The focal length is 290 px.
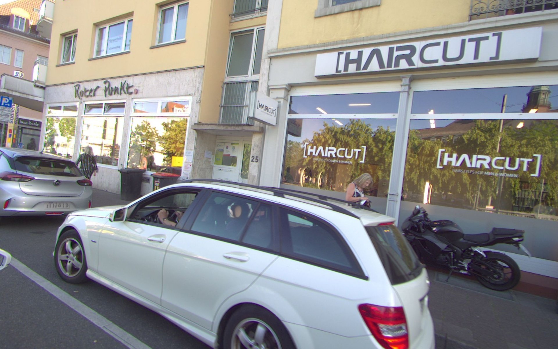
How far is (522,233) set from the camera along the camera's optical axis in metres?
4.30

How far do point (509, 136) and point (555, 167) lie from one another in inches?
56.4

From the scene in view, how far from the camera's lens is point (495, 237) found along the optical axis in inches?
175

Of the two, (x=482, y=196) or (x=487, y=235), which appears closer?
(x=487, y=235)

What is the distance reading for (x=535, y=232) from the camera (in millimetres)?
4865

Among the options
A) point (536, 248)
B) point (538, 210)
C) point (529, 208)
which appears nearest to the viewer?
point (536, 248)

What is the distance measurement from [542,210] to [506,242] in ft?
17.4

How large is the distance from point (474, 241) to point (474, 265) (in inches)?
14.8

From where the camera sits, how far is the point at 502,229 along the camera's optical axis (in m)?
4.51

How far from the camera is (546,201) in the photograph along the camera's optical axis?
26.0 feet

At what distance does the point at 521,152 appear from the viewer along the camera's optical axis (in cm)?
886

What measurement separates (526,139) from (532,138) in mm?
152

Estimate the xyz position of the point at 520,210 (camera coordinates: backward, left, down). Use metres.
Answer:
(-8.63, -7.22, 0.83)

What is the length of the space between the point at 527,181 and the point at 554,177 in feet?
2.05

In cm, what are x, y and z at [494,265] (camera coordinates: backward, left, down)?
(-454, -339, 127)

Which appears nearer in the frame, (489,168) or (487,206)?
(489,168)

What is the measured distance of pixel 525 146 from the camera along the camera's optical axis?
29.0ft

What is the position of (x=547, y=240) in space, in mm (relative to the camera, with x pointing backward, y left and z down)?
(-4782, -4466, 937)

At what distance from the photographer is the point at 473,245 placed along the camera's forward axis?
4.60 meters

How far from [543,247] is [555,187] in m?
4.99

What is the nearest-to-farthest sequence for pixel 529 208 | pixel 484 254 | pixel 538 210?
pixel 484 254 < pixel 538 210 < pixel 529 208

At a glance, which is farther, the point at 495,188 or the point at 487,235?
the point at 495,188

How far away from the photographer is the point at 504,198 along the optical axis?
9.02 m
